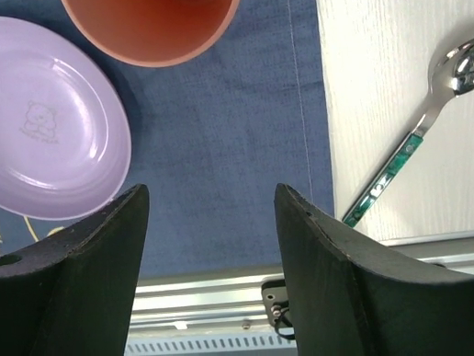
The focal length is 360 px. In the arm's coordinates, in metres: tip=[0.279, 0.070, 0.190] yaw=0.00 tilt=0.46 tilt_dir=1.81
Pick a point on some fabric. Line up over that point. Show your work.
Fabric: pixel (229, 123)
Spot straight below the gripper: (236, 79)
Offset right in the picture: about -0.005 m
Offset up in the picture: about -0.042 m
Picture right, in the arm's axes = (cos(yaw), sin(yaw)) = (cos(0.00), sin(0.00)) = (1.000, 0.000)
Picture up, in the arm's axes = (-sin(yaw), cos(yaw)) = (0.000, 1.000)
Move = offset right * picture right + offset up * picture up = -0.005 * (1.000, 0.000) + (-0.042) * (0.000, 1.000) = (-0.005, -0.042) m
Goal = tip + move = (0.279, 0.070) + (-0.005, -0.042) = (0.274, 0.028) m
Length of the move = sqrt((-0.005)^2 + (-0.042)^2) = 0.042 m
Lined up before the move (within 0.02 m)? 0.042 >= 0.02, so no
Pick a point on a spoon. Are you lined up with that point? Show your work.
Spoon: pixel (471, 63)
Spot straight below the gripper: (236, 79)
Offset right in the picture: about 0.176 m
Offset up in the picture: about 0.025 m
Picture right, in the arm's axes = (cos(yaw), sin(yaw)) = (cos(0.00), sin(0.00)) = (1.000, 0.000)
Picture up, in the arm's axes = (-sin(yaw), cos(yaw)) = (0.000, 1.000)
Move = offset right * picture right + offset up * picture up = 0.176 * (1.000, 0.000) + 0.025 * (0.000, 1.000) = (0.176, 0.025) m
Goal = tip + move = (0.279, 0.070) + (0.176, 0.025) = (0.455, 0.095) m
Length of the move = sqrt(0.176^2 + 0.025^2) = 0.178 m
Lined up (within 0.02 m)? 0.178 >= 0.02, so no
